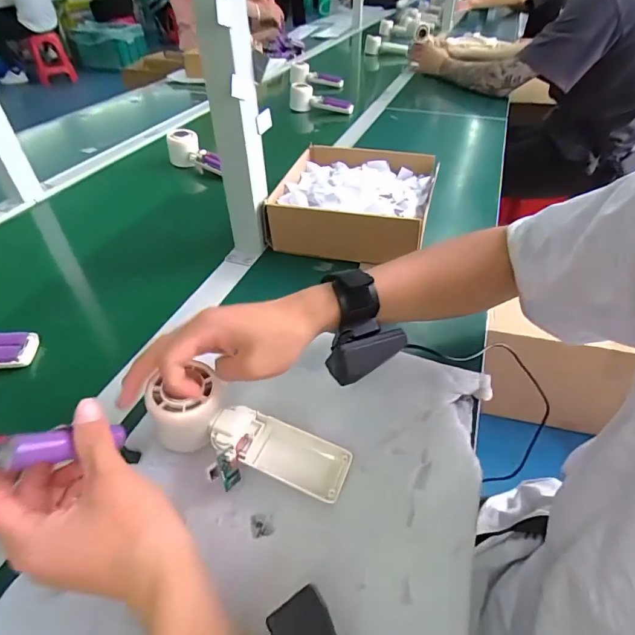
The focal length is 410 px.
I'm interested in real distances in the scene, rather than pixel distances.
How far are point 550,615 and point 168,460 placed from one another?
0.920 ft

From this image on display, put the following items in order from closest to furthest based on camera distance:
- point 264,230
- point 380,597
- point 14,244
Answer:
point 380,597 → point 264,230 → point 14,244

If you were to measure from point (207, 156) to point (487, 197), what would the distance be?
0.756m

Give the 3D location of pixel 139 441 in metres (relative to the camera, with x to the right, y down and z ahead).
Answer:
(-0.153, 0.106, 0.359)

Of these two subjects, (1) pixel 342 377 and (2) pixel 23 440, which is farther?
(1) pixel 342 377

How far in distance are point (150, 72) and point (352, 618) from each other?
9.246 feet

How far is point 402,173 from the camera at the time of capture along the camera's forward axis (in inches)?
24.45

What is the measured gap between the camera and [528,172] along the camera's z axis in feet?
4.290

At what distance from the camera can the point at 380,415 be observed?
0.365m

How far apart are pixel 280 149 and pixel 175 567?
1074mm

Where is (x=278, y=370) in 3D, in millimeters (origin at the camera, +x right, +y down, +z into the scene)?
(-28, 38, 307)

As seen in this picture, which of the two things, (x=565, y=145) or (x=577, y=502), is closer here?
(x=577, y=502)

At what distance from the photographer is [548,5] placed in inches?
81.09

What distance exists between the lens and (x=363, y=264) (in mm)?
541

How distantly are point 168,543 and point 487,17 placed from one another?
2.926 meters

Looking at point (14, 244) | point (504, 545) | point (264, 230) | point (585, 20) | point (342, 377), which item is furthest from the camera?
point (585, 20)

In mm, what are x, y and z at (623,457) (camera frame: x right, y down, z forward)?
(183, 83, 251)

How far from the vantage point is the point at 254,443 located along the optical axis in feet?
1.083

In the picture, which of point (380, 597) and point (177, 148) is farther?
point (177, 148)

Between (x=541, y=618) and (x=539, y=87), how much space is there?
152.6cm

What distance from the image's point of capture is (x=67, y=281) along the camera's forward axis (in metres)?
0.752

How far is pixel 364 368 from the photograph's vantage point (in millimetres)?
344

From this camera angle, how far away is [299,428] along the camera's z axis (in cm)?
34.4
